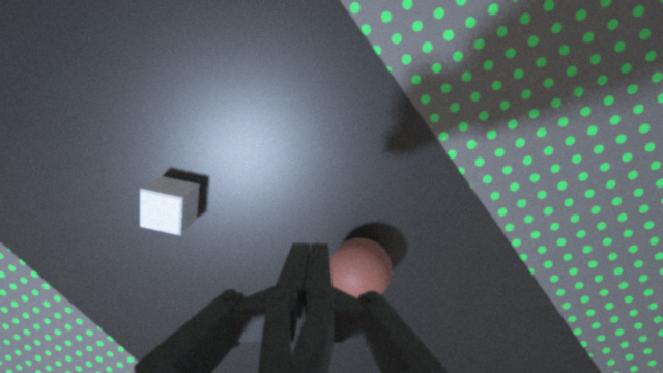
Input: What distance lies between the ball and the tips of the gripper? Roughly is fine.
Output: 3 in
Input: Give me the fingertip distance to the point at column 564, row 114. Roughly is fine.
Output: 7 in
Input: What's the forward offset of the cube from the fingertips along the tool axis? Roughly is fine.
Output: 3 in
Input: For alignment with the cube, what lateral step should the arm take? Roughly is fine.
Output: left 4 in
